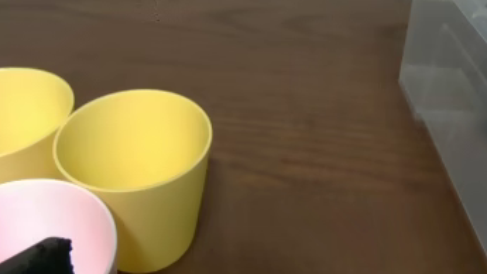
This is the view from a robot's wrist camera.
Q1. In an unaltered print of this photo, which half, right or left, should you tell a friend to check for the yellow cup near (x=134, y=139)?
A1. left

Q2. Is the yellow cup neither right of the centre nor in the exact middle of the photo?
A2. yes

